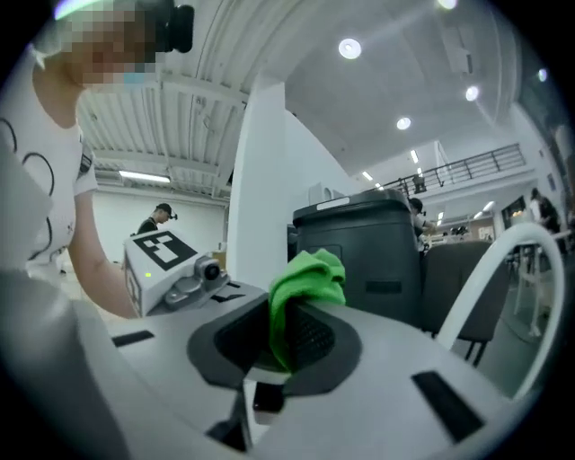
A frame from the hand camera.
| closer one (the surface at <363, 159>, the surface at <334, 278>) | the surface at <334, 278> |
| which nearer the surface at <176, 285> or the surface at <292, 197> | the surface at <176, 285> |
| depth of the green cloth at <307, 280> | 4 inches |
